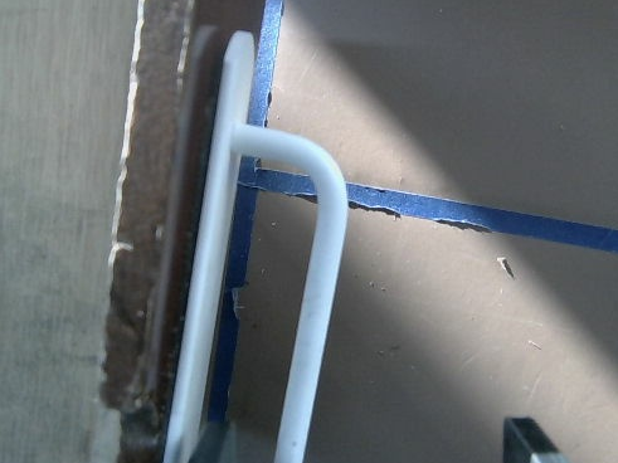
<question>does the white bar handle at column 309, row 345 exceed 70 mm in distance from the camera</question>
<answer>yep</answer>
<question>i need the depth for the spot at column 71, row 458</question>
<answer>194 mm</answer>
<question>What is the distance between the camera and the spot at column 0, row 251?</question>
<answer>184 mm</answer>
